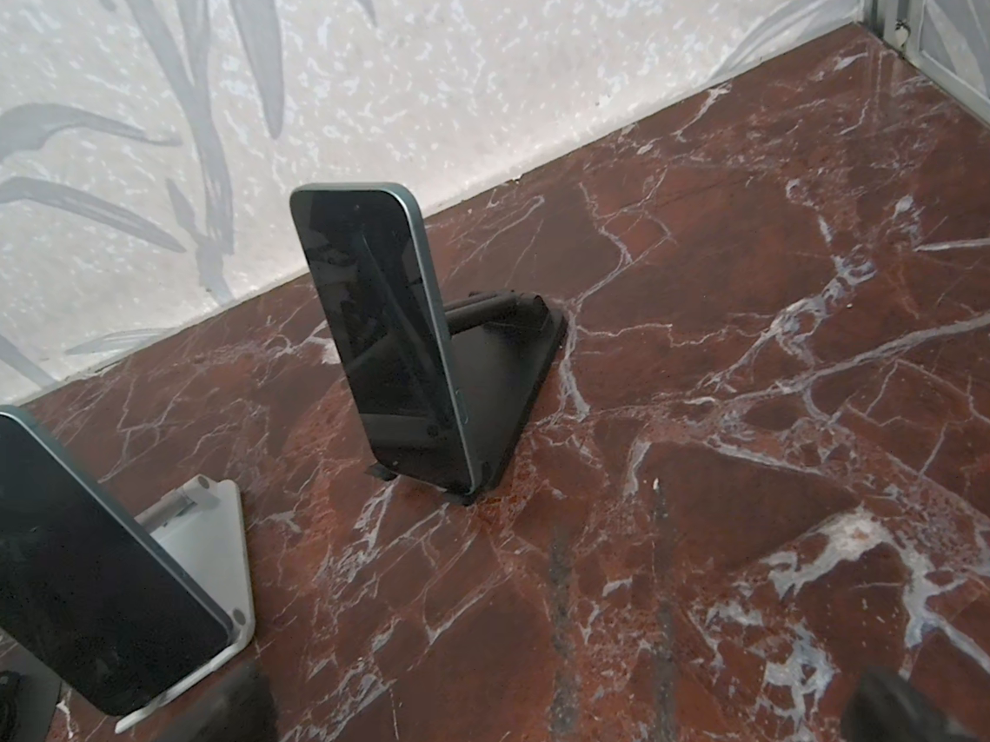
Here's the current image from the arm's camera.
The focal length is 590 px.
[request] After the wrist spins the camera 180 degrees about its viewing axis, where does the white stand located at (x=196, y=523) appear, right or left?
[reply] right
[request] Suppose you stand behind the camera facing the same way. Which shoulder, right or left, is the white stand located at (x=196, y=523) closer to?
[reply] left
